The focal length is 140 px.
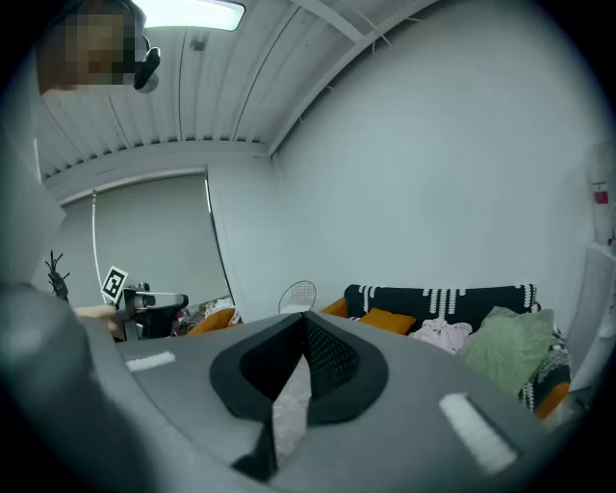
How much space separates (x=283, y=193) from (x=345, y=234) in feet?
4.112

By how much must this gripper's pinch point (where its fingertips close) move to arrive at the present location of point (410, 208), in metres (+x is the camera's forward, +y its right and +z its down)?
(0.896, 0.830, -0.319)

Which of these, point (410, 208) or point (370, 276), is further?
point (370, 276)

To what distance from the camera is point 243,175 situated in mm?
1960

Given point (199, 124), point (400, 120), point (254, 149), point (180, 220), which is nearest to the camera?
point (400, 120)

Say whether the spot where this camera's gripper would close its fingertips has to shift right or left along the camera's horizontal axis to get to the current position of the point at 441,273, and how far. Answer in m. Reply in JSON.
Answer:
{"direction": "right", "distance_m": 1.056}

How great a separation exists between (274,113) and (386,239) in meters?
2.040

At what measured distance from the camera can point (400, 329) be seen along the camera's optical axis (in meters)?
0.891

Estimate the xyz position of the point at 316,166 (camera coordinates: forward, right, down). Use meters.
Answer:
(1.643, 0.107, -0.919)

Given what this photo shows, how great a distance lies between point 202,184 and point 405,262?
2.664 meters

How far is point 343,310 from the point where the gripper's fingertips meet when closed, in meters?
1.587

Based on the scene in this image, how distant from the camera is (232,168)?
1.868 meters

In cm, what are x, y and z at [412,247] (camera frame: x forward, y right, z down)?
(105.1, 87.2, 5.2)

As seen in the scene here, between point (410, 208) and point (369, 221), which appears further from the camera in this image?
point (369, 221)

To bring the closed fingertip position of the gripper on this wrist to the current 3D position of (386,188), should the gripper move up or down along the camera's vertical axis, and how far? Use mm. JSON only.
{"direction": "up", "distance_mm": 515}

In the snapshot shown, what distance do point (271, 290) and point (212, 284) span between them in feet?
2.766

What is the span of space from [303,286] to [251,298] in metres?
0.746

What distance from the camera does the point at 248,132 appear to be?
1.733 metres

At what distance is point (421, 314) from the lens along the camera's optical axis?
938mm

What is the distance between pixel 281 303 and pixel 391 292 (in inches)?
56.48

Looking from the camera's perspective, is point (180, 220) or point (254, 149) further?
point (254, 149)

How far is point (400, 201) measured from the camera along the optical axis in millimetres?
1054

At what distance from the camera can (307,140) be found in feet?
5.424

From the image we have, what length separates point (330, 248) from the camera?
1.724 m

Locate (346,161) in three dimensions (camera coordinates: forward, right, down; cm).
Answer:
(134.2, 40.3, -82.1)

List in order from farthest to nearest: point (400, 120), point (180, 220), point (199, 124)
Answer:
point (180, 220) > point (199, 124) > point (400, 120)

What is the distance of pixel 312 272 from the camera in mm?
2030
